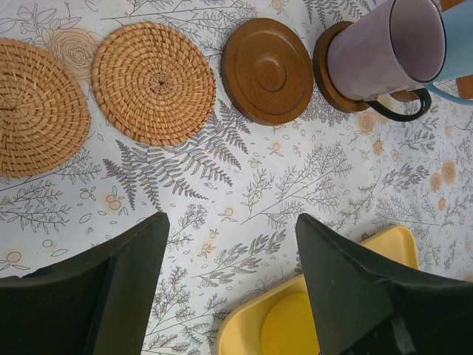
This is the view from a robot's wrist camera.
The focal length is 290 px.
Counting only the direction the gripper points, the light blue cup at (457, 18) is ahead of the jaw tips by 0.254 metres.
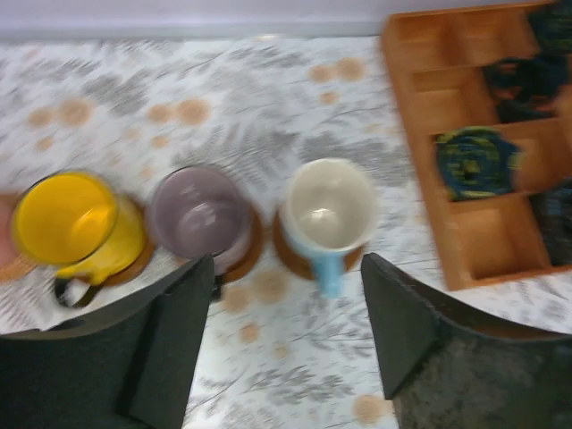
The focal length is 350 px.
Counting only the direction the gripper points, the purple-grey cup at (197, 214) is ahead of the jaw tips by 0.170 metres.
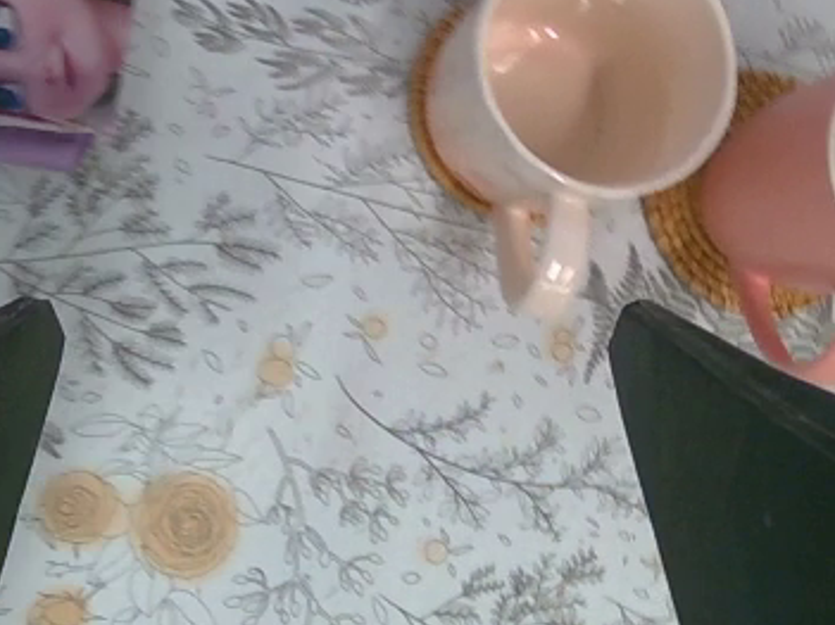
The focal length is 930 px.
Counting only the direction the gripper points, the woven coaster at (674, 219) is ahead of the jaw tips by 0.160 metres.
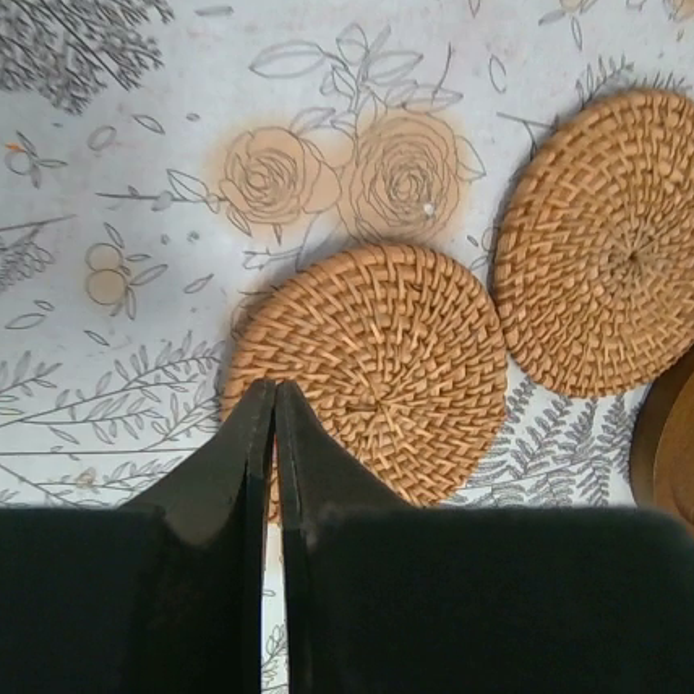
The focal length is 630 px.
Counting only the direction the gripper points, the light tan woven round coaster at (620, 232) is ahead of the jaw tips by 0.074 metres.
